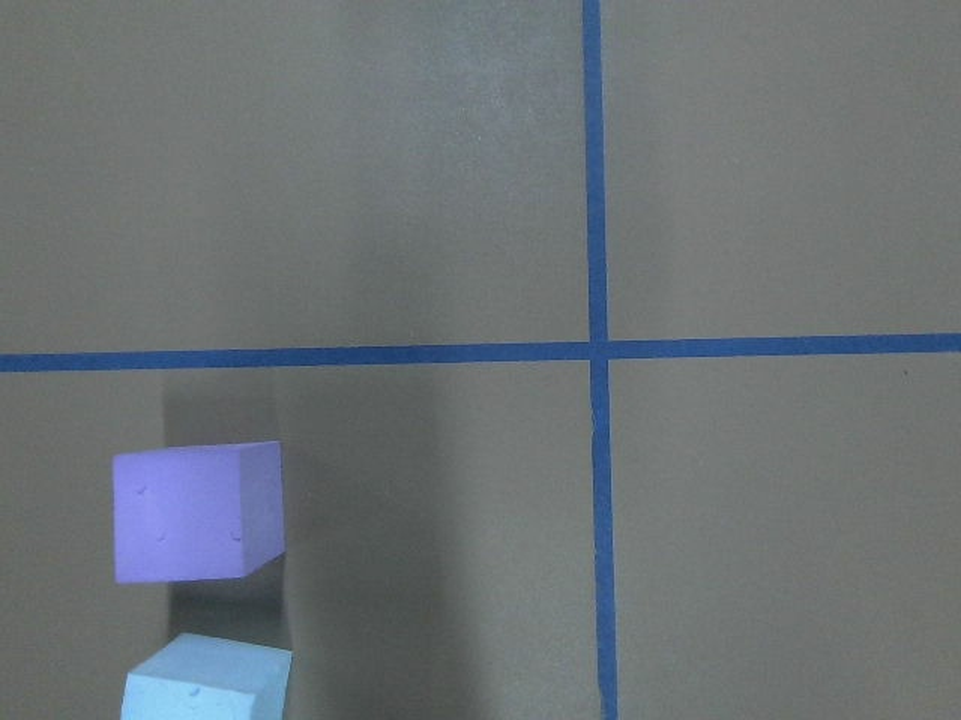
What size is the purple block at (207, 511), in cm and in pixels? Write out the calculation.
True size: about 7.9 cm
Edge pixels: (114, 516), (281, 508)
Apparent size = sqrt((281 - 114)^2 + (516 - 508)^2) = 167 px
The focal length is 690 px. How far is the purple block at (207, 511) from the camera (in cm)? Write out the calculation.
Depth = focal length * true size / apparent size = 690 * 7.9 / 167 = 32.6 cm
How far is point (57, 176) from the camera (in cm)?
39.7
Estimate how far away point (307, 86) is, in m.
0.39
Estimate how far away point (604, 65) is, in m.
0.39
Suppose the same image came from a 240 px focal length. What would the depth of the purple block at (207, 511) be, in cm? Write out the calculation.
Depth = focal length * true size / apparent size = 240 * 7.9 / 167 = 11.4 cm
